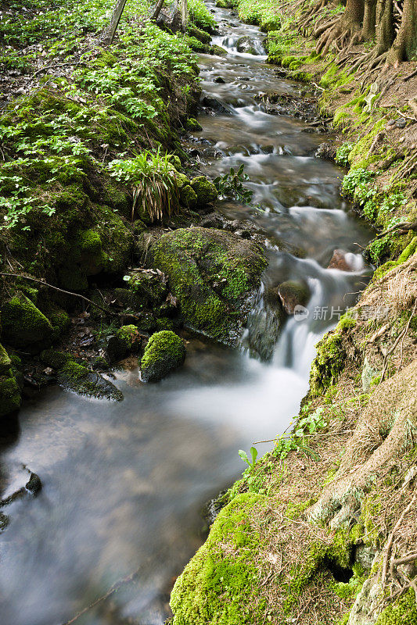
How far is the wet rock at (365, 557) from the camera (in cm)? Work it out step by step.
Endpoints: (371, 547), (364, 569)
True span ≈ 13.7 cm
Span in the image = sqrt((371 - 364)^2 + (569 - 547)^2) = 23 px
Focal length ≈ 410 px
Depth = focal length * true span / span in the image = 410 * 13.7 / 23 = 244.2 cm
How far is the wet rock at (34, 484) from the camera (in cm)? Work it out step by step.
Endpoints: (38, 476), (30, 492)
True span ≈ 18.6 cm
Span in the image = sqrt((38 - 30)^2 + (492 - 476)^2) = 18 px
Depth = focal length * true span / span in the image = 410 * 18.6 / 18 = 423.7 cm
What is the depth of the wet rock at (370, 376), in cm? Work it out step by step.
Endpoints: (368, 360), (363, 391)
True span ≈ 27.9 cm
Span in the image = sqrt((368 - 363)^2 + (391 - 360)^2) = 31 px
Depth = focal length * true span / span in the image = 410 * 27.9 / 31 = 369.0 cm
